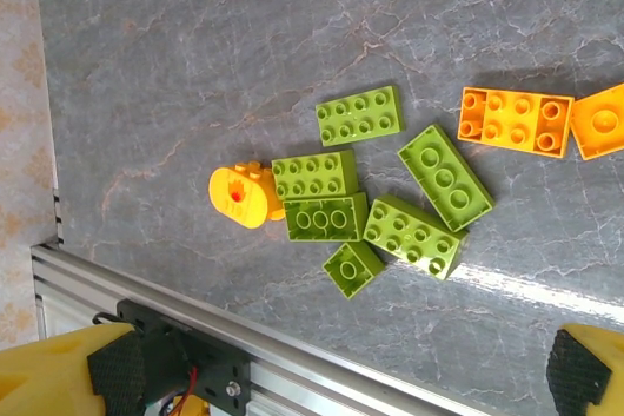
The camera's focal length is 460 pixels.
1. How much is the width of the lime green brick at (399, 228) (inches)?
approx. 1.3 inches
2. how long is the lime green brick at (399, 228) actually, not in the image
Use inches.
approx. 2.4 inches
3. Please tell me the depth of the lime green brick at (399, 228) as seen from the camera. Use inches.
approx. 12.0 inches
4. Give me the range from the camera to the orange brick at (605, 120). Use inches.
approx. 9.5 inches
